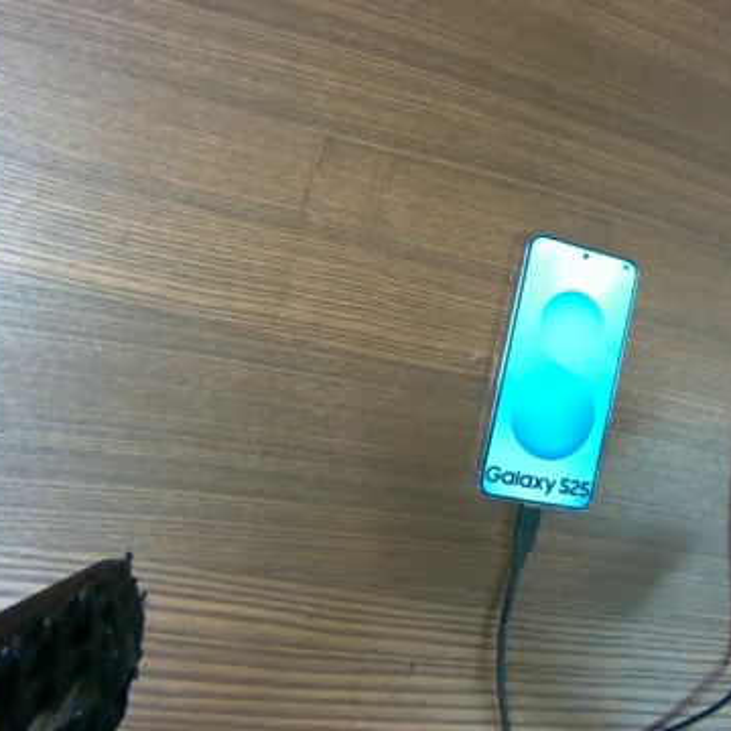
Whats the length of the phone at (573, 303)
Answer in mm.
145mm
